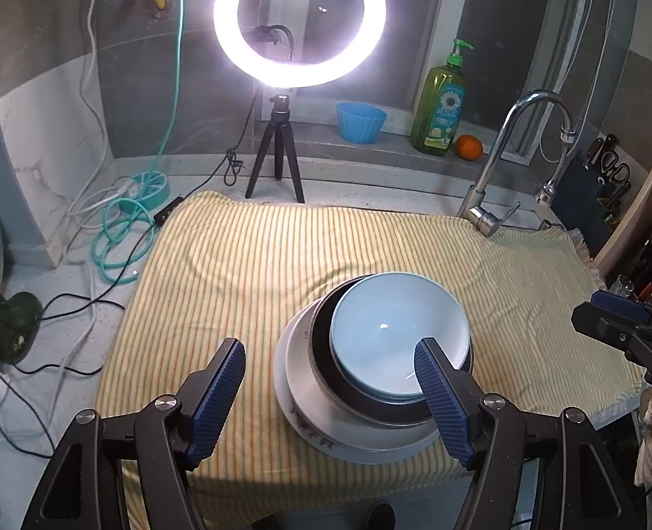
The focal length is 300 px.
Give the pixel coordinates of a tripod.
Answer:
(279, 113)

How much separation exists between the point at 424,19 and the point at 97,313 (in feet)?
2.825

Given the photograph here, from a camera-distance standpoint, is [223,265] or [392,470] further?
[223,265]

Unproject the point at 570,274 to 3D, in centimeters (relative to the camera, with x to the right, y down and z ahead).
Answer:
(52.2, 2.1, 48.3)

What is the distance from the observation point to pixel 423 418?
20.0cm

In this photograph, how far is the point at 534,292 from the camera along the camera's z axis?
0.445 m

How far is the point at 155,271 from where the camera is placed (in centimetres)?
36.9

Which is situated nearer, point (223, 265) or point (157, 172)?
point (223, 265)

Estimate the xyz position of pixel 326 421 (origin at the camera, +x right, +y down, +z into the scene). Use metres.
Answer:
(0.000, 0.134, 0.233)

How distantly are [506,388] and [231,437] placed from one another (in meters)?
0.337

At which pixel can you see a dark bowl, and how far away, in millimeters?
(320, 330), 236 millimeters

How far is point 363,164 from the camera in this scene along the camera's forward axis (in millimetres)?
625

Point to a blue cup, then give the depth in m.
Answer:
(360,120), 0.557 m

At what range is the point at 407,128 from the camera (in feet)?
2.242

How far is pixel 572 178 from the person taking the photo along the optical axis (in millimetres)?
592

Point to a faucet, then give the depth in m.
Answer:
(501,140), 0.432 m

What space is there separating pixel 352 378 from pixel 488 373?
0.238 meters

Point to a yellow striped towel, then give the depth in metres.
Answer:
(263, 271), 0.399 metres

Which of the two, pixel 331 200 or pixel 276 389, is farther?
pixel 331 200

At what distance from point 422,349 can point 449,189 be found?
0.658 meters

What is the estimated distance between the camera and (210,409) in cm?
7.9

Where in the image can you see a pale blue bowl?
(385, 330)

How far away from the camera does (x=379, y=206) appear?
1.992ft
